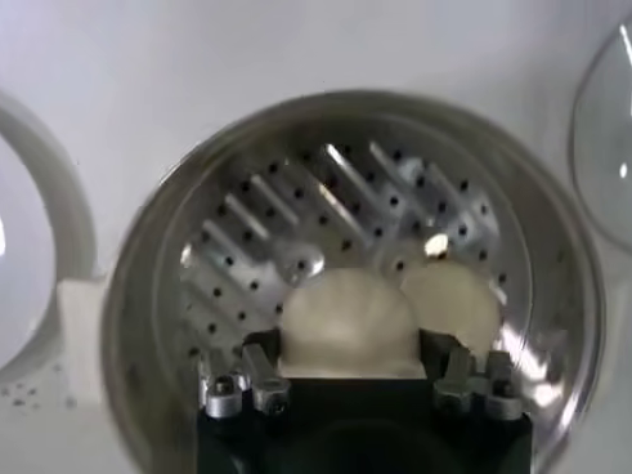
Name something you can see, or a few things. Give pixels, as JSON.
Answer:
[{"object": "baozi", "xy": [349, 321]}]

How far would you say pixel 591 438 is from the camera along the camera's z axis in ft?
1.704

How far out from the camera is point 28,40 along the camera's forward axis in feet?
1.296

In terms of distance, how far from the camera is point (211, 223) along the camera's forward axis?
0.982 feet

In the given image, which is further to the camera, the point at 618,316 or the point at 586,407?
the point at 618,316

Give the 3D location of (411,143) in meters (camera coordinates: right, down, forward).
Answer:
(0.067, -0.065, 0.293)

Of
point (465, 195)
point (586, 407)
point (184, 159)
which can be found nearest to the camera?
point (184, 159)

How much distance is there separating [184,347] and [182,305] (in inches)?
1.28

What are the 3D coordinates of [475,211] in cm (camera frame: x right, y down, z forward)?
(11.8, -1.9, 30.8)

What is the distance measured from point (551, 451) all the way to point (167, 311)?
0.901ft

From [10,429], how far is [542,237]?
0.575m

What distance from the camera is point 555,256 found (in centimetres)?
27.9

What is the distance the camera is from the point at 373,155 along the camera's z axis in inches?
11.60

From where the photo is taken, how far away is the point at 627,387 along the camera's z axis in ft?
1.662

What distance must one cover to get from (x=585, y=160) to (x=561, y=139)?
0.119ft

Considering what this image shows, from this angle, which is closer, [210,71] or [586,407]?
[586,407]

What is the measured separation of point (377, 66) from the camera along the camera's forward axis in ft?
1.361

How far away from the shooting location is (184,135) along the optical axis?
16.51 inches
